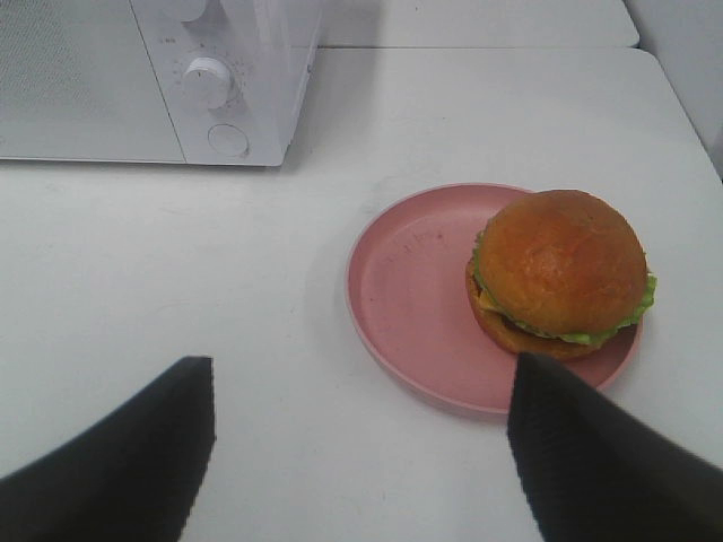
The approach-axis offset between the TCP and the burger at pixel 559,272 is twenty centimetres.
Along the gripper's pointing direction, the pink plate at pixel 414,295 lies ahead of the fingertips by thirty centimetres.
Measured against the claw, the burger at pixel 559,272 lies right.
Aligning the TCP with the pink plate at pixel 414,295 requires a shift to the right.
